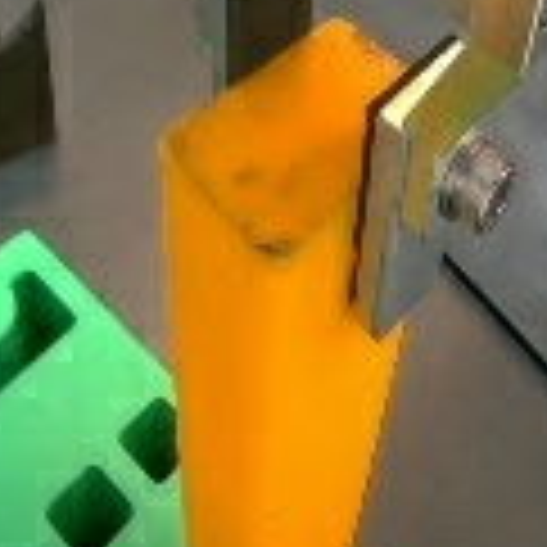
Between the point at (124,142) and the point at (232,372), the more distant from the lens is the point at (124,142).
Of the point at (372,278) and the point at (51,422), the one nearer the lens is the point at (372,278).
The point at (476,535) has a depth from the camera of 13.9 in.
